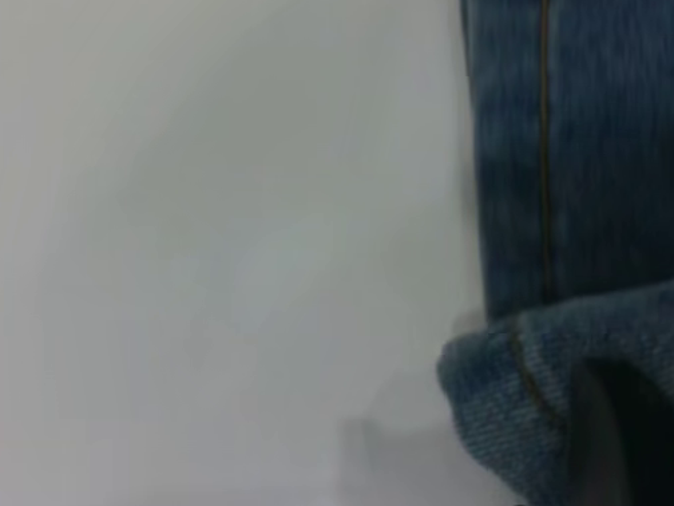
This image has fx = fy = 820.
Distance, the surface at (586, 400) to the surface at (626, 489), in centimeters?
My estimate is 2.4 centimeters.
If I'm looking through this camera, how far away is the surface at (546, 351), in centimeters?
12.8 centimeters, roughly.
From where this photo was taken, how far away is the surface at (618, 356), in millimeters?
That's 120 millimeters.
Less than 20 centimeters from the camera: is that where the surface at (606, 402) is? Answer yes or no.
yes
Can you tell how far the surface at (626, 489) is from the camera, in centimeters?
8.8 centimeters.
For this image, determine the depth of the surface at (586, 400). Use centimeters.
11.1 centimeters or so.
